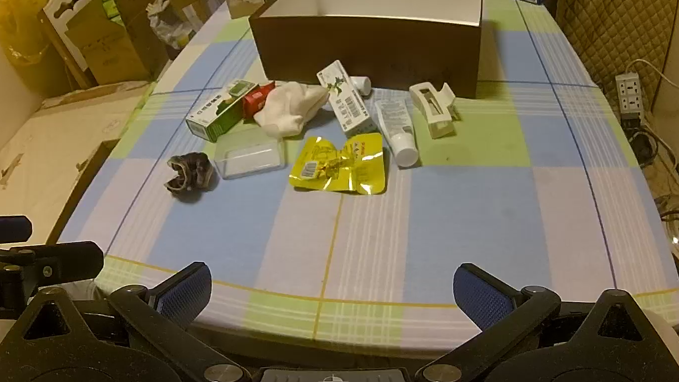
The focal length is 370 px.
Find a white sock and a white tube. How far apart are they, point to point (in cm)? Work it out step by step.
White sock: pixel (288, 108), depth ≈ 49.1 cm
White tube: pixel (398, 128), depth ≈ 45.1 cm
Difference in the image plane ≈ 14.3 cm
Depth difference = 49.1 - 45.1 = 4.0 cm
Straight-line distance = √(difference in the image plane² + depth difference²) = √(14.3² + 4.0²) = 14.8 cm
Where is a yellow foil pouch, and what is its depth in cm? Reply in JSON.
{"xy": [340, 166], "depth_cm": 43.0}
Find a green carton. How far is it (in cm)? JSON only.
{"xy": [221, 113], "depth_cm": 51.7}
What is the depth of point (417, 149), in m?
0.45
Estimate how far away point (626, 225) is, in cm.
32.0
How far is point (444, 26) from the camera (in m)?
0.43
